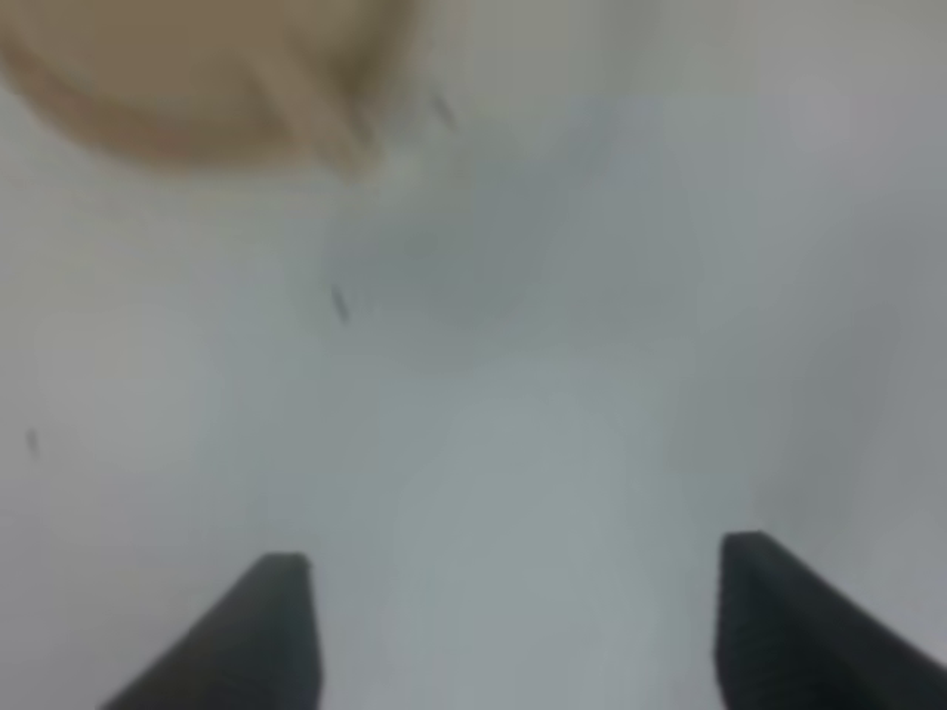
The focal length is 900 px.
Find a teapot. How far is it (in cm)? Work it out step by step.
Location: (207, 73)
Edges: (12, 87), (389, 87)
Size in pixels = 389 − 12 = 377 px
Physical size ≈ 9.2 cm
Distance = focal length × physical size ÷ size in pixels = 900 × 9.2 ÷ 377 = 22.0 cm
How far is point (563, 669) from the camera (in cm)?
26.3
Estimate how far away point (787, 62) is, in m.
0.249
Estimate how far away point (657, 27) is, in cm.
24.3
